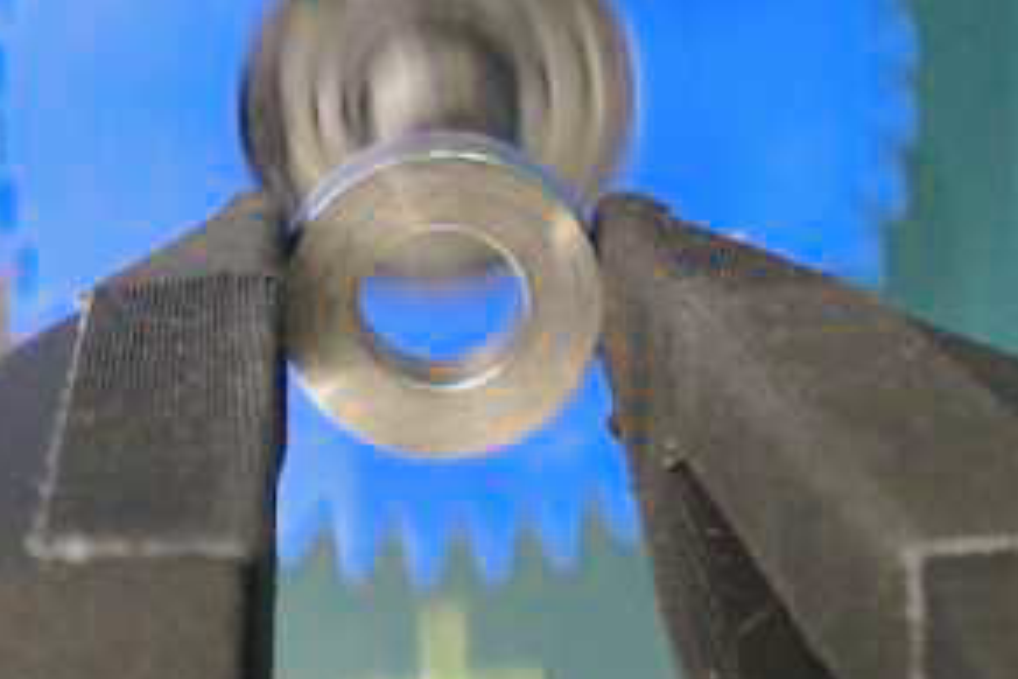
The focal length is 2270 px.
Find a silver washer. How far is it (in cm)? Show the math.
Pixel: (421, 190)
Edge pixels: (444, 134), (444, 456)
Size in pixels = 456 − 134 = 322 px
Actual size ≈ 2.4 cm
Depth = focal length × actual size ÷ size in pixels = 2270 × 2.4 ÷ 322 = 16.9 cm
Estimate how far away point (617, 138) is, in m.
0.201
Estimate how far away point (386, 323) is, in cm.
20.3
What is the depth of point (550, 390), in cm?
16.6
